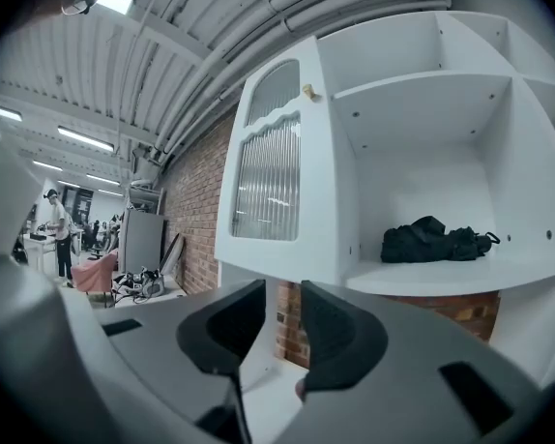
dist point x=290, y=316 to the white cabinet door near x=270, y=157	60.2 cm
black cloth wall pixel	Can't see any black cloth wall
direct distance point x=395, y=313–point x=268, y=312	52.7 cm
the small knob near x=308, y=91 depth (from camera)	20.3 cm
